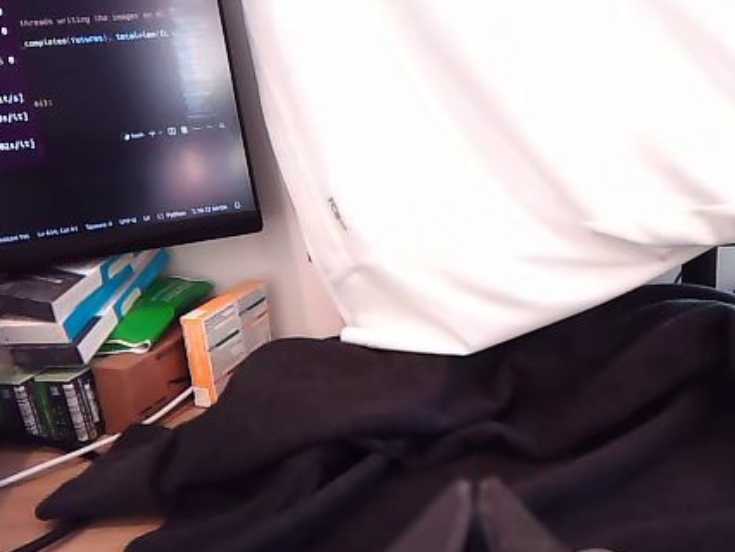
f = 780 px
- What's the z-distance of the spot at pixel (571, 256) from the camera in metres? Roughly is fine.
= 0.47
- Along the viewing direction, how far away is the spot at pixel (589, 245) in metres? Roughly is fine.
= 0.46
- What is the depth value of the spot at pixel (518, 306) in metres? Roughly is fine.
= 0.48
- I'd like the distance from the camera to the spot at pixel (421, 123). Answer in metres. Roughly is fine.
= 0.48
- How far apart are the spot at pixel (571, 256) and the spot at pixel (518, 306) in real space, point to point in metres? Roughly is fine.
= 0.05
